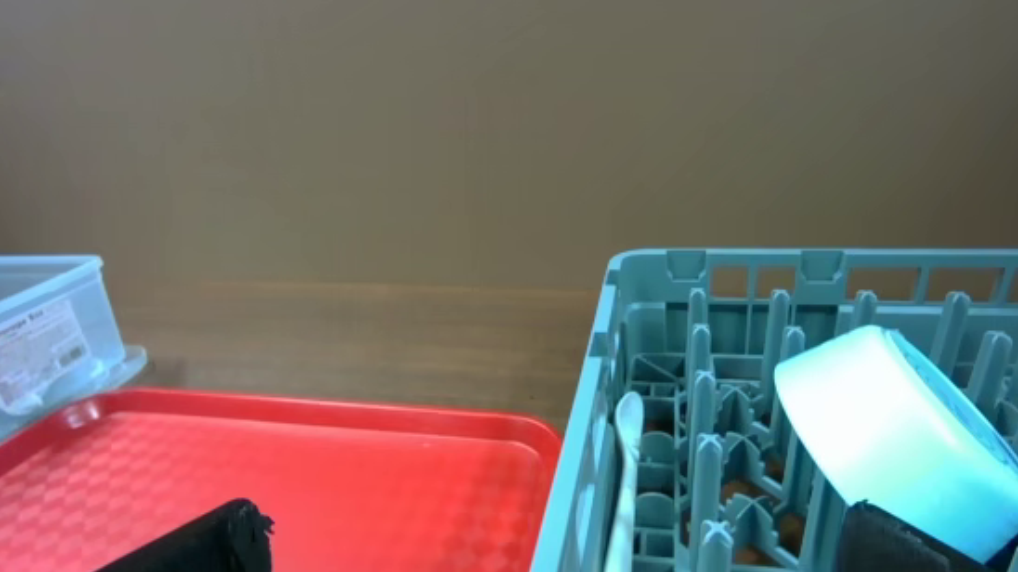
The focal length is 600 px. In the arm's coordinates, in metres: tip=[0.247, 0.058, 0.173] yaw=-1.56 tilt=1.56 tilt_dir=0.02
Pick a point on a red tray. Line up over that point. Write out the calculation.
Red tray: pixel (402, 489)
Going straight down, the gripper lands: below the picture
Error right in the picture ≈ -0.111 m
Error up in the picture ≈ 0.227 m
Picture right, in the arm's axes = (cos(yaw), sin(yaw)) = (cos(-1.56), sin(-1.56)) = (0.011, -1.000)
Picture up, in the arm's axes = (-sin(yaw), cos(yaw)) = (1.000, 0.011)
Move = error right × picture right + error up × picture up = -0.111 × (0.011, -1.000) + 0.227 × (1.000, 0.011) = (0.226, 0.113) m
New position = tip + move = (0.247, 0.058) + (0.226, 0.113) = (0.473, 0.171) m
Distance to move = √(0.226² + 0.113²) = 0.253 m
Lined up before moving (within 0.02 m)? 0.253 ≥ 0.02, so no
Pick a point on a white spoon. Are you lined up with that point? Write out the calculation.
White spoon: pixel (628, 411)
Going straight down, the gripper lands: below the picture
Error right in the picture ≈ 0.036 m
Error up in the picture ≈ 0.240 m
Picture right, in the arm's axes = (cos(yaw), sin(yaw)) = (cos(-1.56), sin(-1.56)) = (0.011, -1.000)
Picture up, in the arm's axes = (-sin(yaw), cos(yaw)) = (1.000, 0.011)
Move = error right × picture right + error up × picture up = 0.036 × (0.011, -1.000) + 0.240 × (1.000, 0.011) = (0.240, -0.033) m
New position = tip + move = (0.247, 0.058) + (0.240, -0.033) = (0.487, 0.025) m
Distance to move = √(0.240² + (-0.033)²) = 0.242 m
Lined up (within 0.02 m)? 0.242 ≥ 0.02, so no
